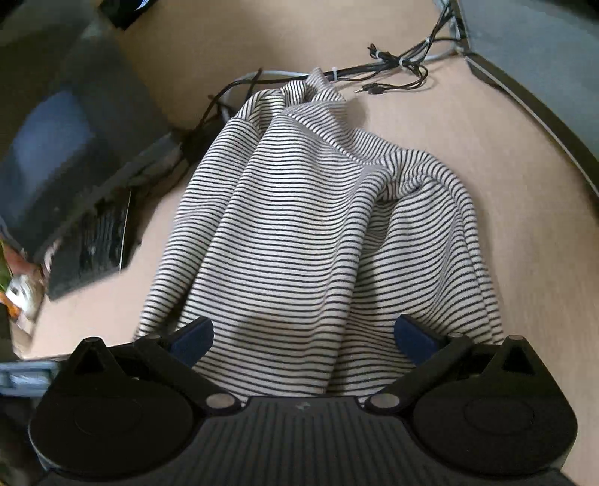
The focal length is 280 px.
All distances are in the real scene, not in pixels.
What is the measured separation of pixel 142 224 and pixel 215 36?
32.9 cm

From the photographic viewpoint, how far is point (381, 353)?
0.13 metres

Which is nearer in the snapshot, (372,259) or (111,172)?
(372,259)

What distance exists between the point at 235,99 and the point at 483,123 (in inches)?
12.56

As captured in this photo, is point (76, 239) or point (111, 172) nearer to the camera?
point (111, 172)

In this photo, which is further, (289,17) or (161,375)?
(289,17)

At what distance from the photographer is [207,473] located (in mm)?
34

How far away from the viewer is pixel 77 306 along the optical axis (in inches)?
16.23

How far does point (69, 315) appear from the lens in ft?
1.37

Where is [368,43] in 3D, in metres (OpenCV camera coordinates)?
(0.096, -0.312, 0.312)

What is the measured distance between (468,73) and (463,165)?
195 millimetres

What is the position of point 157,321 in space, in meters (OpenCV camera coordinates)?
(-0.091, 0.040, 0.154)

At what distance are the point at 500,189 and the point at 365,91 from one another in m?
0.25

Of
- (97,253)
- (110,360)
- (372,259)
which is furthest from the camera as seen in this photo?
(97,253)

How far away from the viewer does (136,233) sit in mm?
392

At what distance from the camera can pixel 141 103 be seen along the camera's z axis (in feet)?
0.73

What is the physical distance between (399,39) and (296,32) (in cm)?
15.1

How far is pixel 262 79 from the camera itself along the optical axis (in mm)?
338

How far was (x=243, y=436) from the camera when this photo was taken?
1.76 inches

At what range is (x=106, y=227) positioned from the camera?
37.9cm

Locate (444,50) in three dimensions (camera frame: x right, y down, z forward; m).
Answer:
(0.191, -0.279, 0.264)

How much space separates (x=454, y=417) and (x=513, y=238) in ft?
0.49

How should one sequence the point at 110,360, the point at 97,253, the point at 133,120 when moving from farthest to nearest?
the point at 97,253 > the point at 133,120 > the point at 110,360
